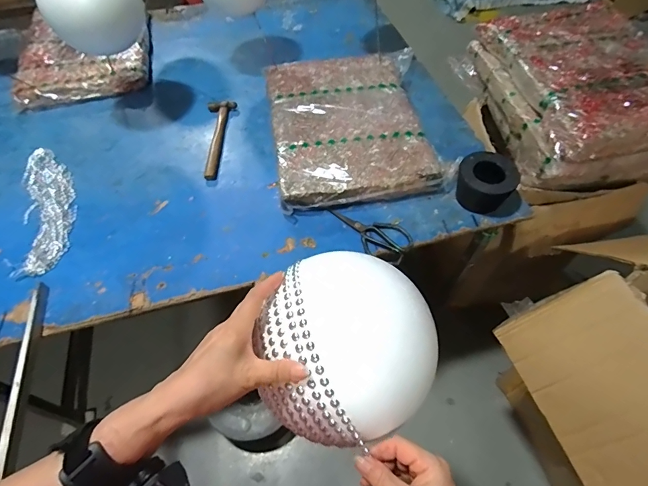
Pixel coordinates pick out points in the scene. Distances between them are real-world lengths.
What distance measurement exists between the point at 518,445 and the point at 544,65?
1088mm

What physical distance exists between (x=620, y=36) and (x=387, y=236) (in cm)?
84.4

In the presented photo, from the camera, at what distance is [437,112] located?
1.049 metres

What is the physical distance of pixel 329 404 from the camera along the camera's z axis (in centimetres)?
32.8

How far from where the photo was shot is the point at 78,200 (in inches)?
34.65

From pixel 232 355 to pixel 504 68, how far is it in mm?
1040

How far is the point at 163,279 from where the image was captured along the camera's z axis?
29.18 inches

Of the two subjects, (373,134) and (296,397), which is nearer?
(296,397)

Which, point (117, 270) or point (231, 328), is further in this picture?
point (117, 270)

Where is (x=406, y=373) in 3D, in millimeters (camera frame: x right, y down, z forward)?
(73, 115, 336)

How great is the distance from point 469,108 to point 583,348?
0.718 metres

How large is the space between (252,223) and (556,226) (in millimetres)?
746

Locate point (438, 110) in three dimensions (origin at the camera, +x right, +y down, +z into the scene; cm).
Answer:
(31.4, -36.5, 105.3)

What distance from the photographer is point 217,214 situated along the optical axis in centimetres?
83.9

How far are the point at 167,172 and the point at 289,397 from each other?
75.1 cm

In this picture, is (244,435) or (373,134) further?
(244,435)

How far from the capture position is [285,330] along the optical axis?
13.55 inches

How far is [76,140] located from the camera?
3.339 feet

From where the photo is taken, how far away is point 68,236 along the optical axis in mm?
813

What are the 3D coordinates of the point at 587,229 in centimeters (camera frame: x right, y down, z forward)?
(68.6, -3.6, 99.4)

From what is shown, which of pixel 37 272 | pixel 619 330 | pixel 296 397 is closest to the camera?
pixel 296 397

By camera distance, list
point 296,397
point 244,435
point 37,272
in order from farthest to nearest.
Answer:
1. point 244,435
2. point 37,272
3. point 296,397

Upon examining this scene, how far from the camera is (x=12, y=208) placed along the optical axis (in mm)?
872
